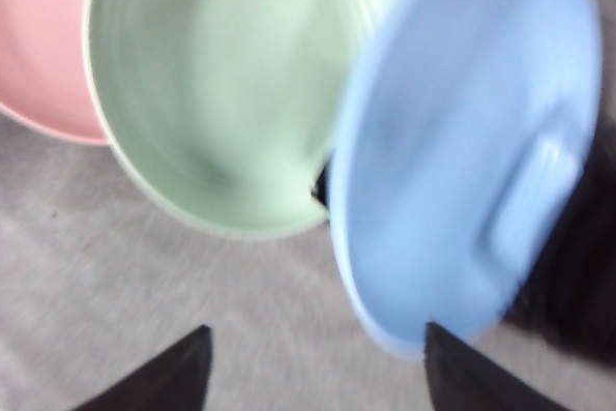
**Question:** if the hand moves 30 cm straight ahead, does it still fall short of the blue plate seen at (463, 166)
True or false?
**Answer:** false

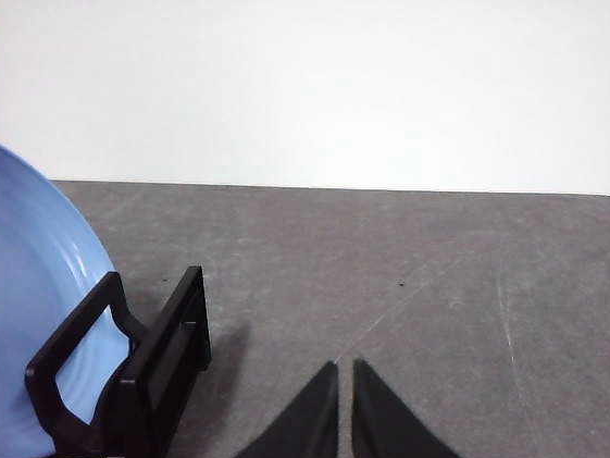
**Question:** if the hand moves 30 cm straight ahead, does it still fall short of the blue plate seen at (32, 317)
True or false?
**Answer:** false

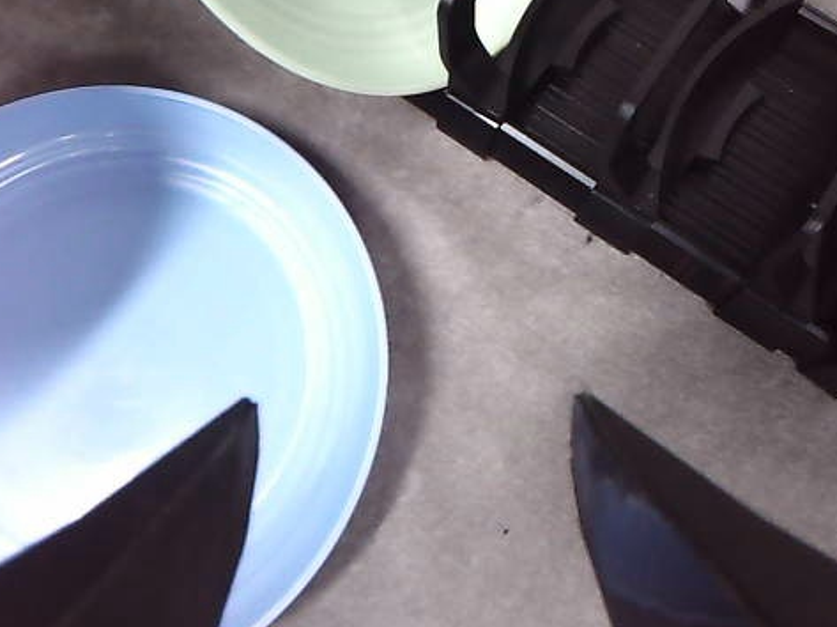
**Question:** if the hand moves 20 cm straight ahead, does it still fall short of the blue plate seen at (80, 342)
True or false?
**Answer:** false

